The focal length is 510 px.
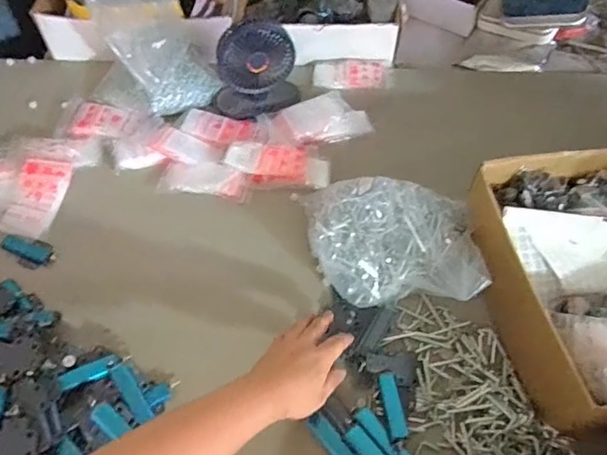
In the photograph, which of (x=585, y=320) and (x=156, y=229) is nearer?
(x=585, y=320)

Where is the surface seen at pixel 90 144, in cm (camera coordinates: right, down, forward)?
(-33.8, -13.2, 80.7)

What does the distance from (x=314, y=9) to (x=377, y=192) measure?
18.23 inches

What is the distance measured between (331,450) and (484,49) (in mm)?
823

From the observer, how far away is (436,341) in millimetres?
630

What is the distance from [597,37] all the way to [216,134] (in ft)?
2.744

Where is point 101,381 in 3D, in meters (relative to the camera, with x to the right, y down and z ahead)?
(-0.232, 0.177, 0.584)

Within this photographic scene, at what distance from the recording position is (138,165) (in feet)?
2.581

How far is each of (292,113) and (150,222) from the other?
28.5 centimetres

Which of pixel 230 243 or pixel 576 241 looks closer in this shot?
pixel 576 241

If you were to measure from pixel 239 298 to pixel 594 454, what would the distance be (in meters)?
0.443

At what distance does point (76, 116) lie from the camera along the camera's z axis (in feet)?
2.742

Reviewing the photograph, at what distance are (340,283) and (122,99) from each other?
1.689 feet

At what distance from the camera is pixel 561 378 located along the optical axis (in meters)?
0.502

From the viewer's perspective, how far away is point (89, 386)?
577 millimetres

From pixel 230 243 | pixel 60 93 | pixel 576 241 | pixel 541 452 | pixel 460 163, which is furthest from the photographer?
pixel 60 93

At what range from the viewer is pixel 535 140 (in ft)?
2.694

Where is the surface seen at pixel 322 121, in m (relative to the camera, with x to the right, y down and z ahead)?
(0.031, -0.172, 0.817)

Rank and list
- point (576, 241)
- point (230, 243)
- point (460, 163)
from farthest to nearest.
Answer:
point (460, 163) > point (230, 243) > point (576, 241)

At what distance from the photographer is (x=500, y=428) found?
0.541m

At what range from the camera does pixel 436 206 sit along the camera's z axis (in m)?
0.680

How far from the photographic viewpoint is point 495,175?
65.5cm

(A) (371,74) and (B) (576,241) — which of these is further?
(A) (371,74)
